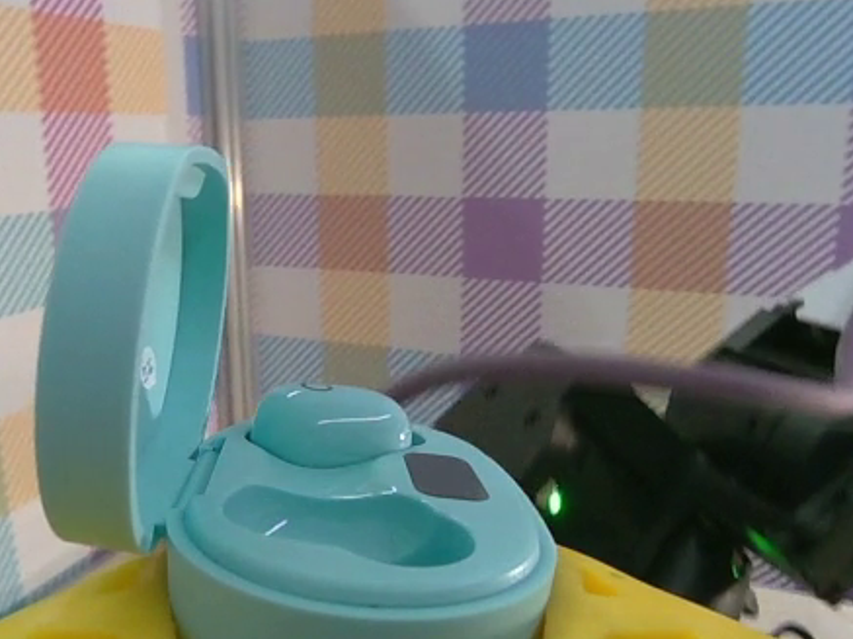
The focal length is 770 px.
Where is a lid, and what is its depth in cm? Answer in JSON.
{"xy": [139, 282], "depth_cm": 6.2}
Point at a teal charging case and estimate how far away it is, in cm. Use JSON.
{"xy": [360, 565], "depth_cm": 6.4}
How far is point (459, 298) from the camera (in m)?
0.850
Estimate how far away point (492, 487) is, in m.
0.085
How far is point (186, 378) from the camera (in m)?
0.104
